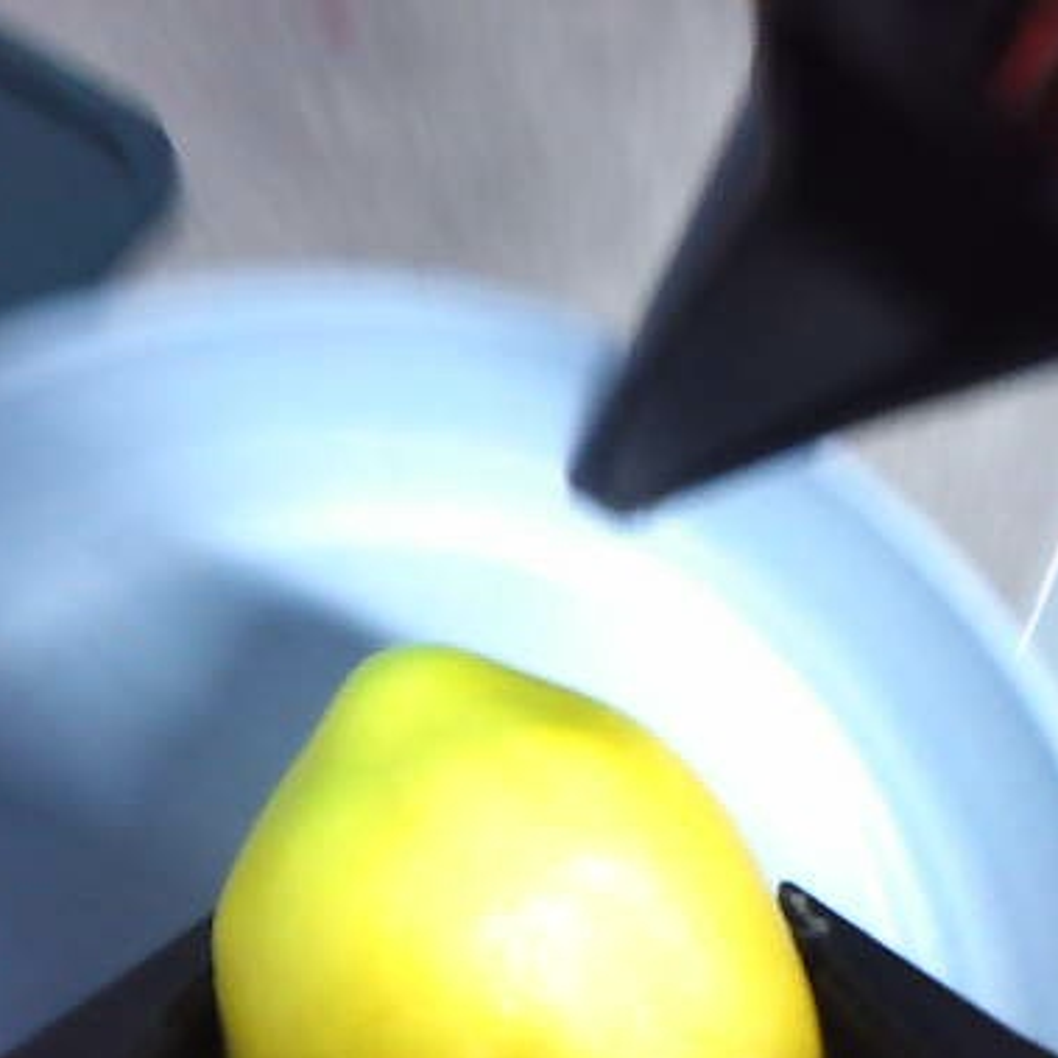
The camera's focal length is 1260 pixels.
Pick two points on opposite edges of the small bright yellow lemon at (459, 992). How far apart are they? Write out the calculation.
Real span ≈ 4.9 cm
Edges: (216, 992), (810, 992)
Span in the image = 810 - 216 = 594 px
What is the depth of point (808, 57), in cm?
12.1
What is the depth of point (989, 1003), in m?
0.243
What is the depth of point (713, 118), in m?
0.370
